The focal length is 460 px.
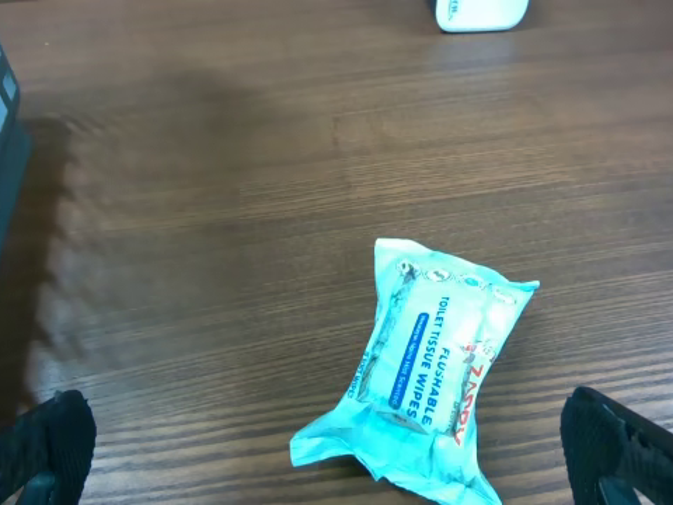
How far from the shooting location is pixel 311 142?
341 millimetres

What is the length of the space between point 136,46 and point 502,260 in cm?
39.4

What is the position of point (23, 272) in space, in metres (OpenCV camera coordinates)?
(-0.186, 0.012, 0.266)

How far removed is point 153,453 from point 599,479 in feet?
0.607

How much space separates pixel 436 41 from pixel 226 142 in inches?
9.29

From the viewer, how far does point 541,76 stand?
1.299 feet

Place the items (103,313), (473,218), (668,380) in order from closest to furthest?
(668,380) → (103,313) → (473,218)

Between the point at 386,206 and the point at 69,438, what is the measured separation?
23.8 cm

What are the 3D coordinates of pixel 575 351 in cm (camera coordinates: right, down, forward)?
(12.2, 5.0, 23.2)

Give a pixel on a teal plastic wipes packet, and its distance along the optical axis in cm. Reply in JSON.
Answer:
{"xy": [433, 373], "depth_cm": 17.9}

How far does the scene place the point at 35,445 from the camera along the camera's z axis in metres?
0.074

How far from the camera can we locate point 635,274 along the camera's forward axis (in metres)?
0.263

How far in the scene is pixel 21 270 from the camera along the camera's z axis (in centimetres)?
26.7

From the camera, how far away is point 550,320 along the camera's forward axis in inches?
9.59

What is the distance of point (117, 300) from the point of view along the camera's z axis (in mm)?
253

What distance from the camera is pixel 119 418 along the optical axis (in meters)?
0.212

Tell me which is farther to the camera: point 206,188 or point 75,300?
point 206,188

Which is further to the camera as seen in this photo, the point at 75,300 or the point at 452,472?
the point at 75,300
